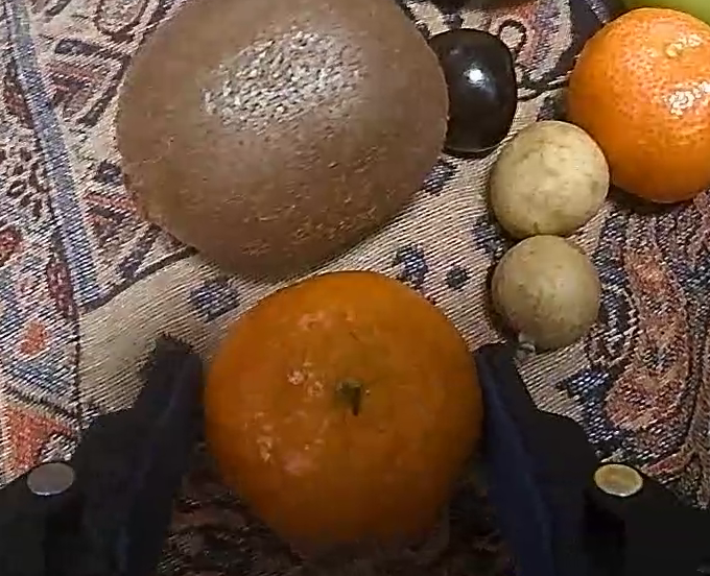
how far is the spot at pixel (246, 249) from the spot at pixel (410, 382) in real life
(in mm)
Roughly 40 mm.
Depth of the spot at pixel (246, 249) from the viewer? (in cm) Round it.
11 cm from the camera.
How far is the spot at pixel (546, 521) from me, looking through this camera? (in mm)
Estimated at 75 mm.
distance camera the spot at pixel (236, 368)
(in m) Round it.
Close to 0.10 m.
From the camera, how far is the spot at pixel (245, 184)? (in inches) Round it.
The depth is 4 in.
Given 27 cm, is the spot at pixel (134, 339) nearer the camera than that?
yes
